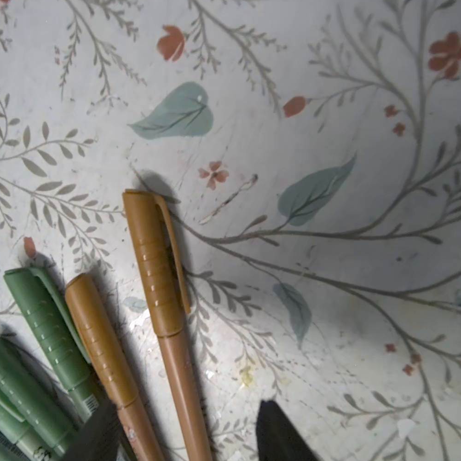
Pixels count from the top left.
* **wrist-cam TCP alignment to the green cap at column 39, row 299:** 7 centimetres left and 0 centimetres up.
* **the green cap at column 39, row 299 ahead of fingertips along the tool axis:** 5 centimetres.
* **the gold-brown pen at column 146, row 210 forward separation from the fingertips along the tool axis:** 5 centimetres.
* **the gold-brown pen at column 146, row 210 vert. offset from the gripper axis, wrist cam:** 4 centimetres up.
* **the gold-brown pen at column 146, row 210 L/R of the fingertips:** Left.
